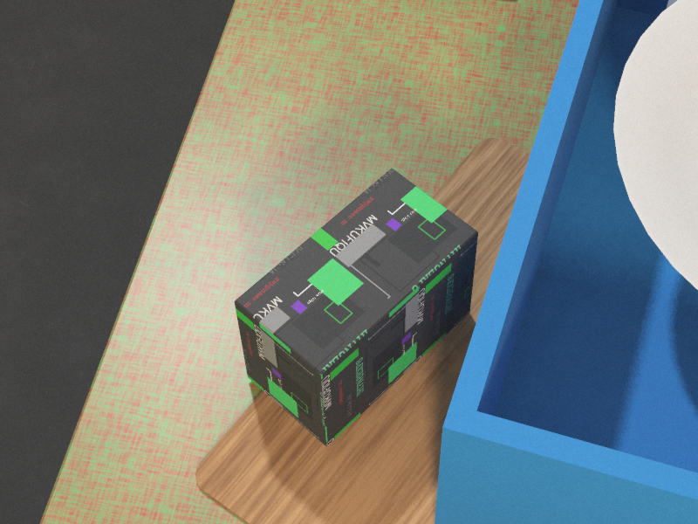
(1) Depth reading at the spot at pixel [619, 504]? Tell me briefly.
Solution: 57 cm.
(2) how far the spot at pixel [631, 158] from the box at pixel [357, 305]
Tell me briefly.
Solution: Around 16 cm, point to point.
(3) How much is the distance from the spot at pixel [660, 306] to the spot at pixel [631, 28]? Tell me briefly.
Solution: About 21 cm.
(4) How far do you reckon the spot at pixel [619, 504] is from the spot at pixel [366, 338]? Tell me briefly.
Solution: ~15 cm
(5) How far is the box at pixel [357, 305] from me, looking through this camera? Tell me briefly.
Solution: 65 cm from the camera.
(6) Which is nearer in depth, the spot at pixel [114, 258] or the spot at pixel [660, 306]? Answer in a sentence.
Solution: The spot at pixel [660, 306] is closest.
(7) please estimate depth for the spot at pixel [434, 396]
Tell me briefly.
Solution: About 71 cm from the camera.
